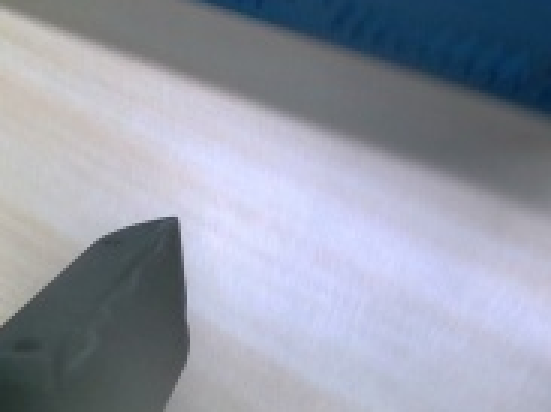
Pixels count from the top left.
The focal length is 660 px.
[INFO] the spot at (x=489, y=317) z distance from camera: 13.2 cm
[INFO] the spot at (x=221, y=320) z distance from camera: 14.8 cm
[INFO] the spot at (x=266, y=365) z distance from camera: 14.0 cm
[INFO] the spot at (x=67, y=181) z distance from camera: 18.0 cm
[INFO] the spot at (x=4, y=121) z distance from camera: 19.7 cm
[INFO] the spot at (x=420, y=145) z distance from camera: 15.7 cm
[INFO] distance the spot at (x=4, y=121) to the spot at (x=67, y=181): 3.3 cm
